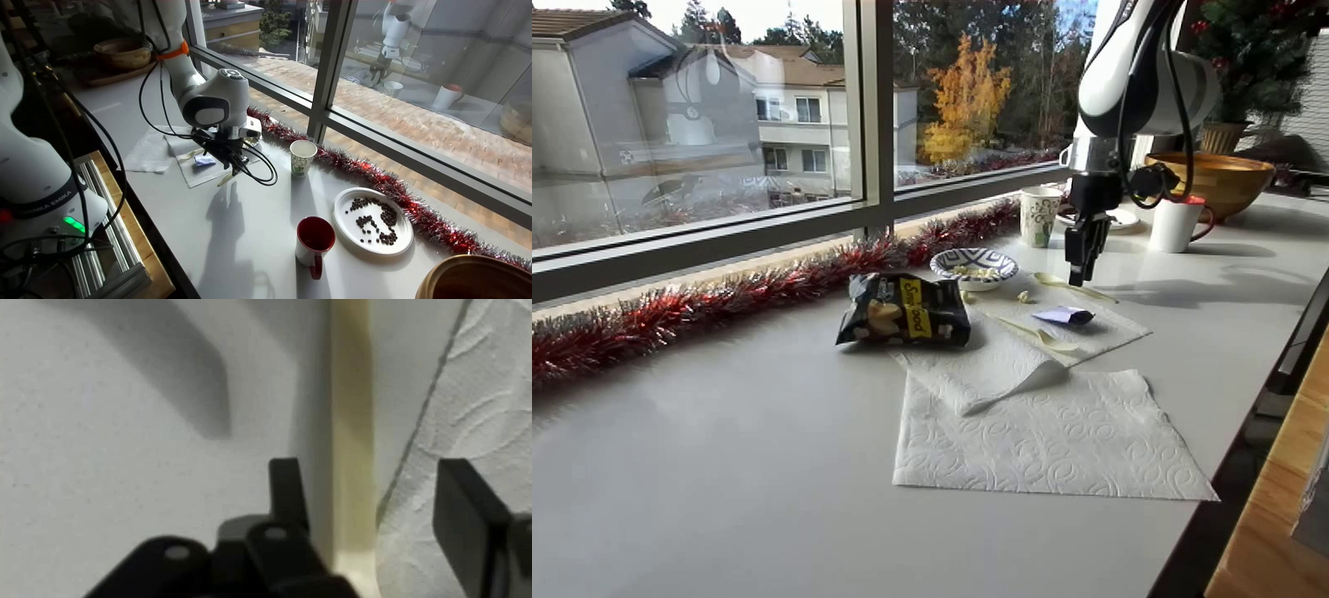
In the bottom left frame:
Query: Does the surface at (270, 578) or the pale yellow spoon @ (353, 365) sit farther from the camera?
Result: pale yellow spoon @ (353, 365)
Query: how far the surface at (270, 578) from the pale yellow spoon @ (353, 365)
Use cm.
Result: 7.6
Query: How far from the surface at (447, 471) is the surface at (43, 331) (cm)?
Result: 10.7
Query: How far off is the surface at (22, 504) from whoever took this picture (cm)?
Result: 18.0
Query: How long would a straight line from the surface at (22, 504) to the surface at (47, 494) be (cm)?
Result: 0.7
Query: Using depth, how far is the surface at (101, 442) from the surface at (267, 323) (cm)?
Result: 5.4
